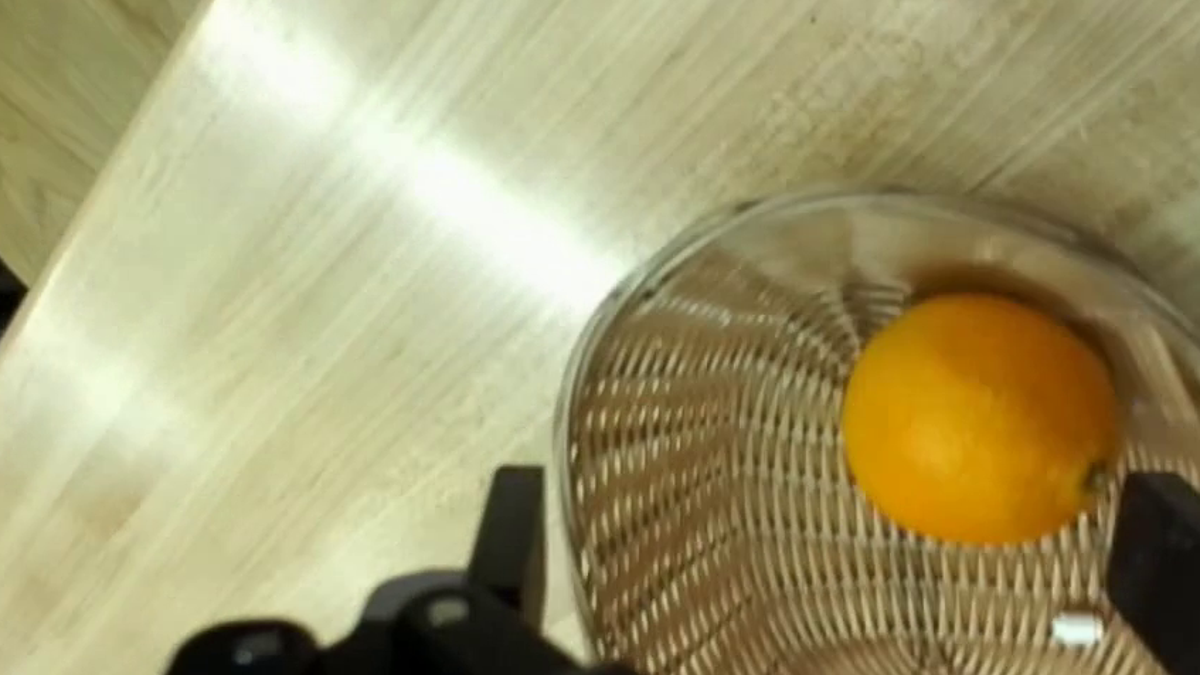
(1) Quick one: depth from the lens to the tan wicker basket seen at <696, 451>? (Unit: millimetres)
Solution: 273
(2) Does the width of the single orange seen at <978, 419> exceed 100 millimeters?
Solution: No
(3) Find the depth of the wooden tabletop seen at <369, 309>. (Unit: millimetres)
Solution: 319
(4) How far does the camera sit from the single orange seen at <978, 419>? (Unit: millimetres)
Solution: 205
